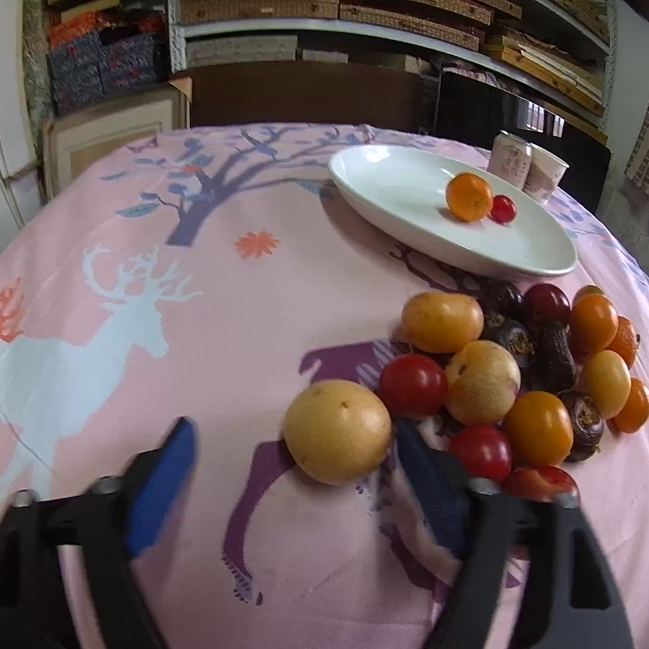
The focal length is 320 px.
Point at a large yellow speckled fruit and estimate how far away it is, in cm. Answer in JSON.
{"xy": [337, 425], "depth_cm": 10.7}
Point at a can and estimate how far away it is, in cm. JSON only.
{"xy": [510, 162], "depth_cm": 32.6}
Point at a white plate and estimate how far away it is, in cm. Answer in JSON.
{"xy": [392, 185], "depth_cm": 29.4}
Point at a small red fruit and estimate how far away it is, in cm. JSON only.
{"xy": [412, 388], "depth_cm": 12.5}
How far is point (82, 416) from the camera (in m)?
0.127
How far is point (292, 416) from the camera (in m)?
0.119
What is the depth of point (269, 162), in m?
0.336
